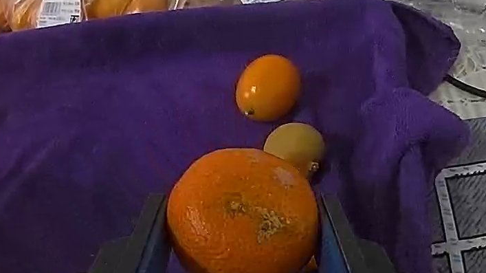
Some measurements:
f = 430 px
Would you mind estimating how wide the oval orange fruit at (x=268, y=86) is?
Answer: Approximately 3.2 cm.
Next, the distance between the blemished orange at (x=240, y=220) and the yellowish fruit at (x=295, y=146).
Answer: Approximately 8.6 cm.
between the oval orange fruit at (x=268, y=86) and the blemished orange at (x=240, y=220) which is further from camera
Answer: The oval orange fruit.
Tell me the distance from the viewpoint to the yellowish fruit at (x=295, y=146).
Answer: Approximately 18.2 cm.
